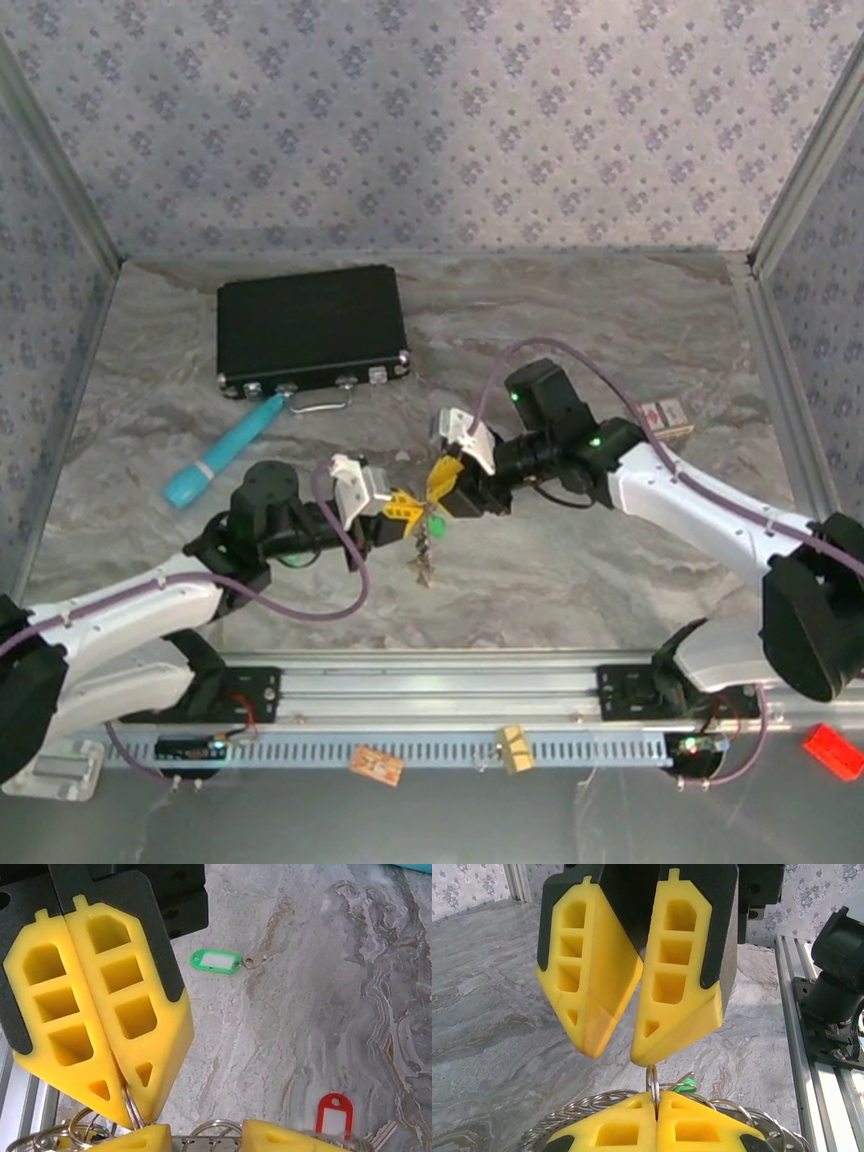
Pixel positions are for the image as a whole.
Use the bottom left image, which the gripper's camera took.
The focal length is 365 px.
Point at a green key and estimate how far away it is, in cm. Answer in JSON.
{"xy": [214, 961], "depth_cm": 33.7}
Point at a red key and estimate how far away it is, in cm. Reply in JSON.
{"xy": [333, 1114], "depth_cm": 24.8}
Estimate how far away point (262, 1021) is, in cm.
29.6
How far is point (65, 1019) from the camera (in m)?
0.099
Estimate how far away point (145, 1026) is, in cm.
11.1
